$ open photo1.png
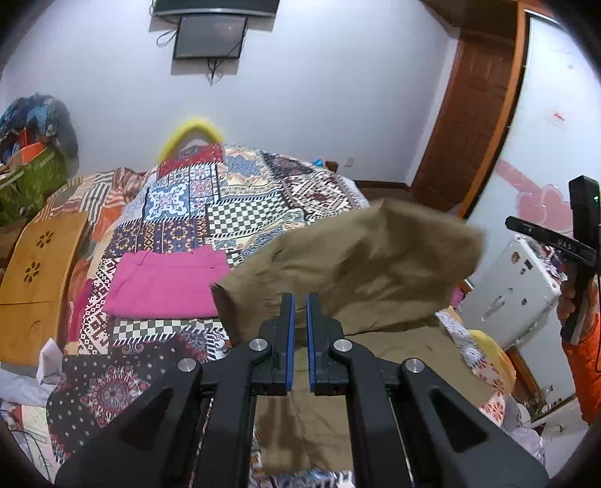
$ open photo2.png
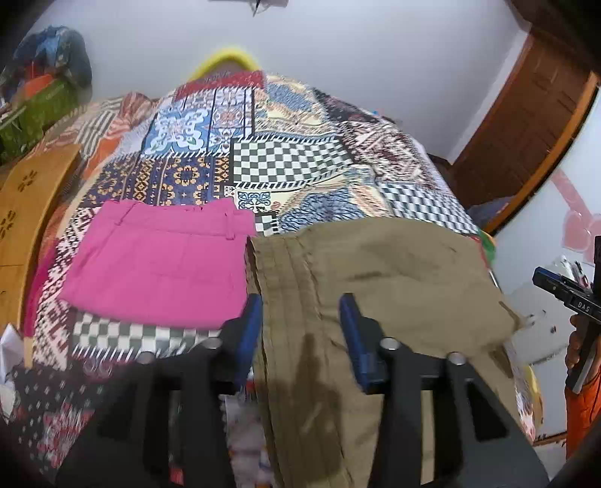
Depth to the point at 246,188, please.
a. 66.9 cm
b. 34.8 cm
b
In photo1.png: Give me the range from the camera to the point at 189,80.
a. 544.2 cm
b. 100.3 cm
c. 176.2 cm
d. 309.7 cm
b
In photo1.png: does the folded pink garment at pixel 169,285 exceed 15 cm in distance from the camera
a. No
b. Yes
b
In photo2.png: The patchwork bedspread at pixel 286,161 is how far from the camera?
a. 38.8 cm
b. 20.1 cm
a
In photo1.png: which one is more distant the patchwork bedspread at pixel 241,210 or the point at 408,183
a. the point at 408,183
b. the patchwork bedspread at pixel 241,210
a
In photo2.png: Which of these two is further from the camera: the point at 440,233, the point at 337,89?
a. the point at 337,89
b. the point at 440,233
a
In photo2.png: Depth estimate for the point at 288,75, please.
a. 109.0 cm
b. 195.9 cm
a
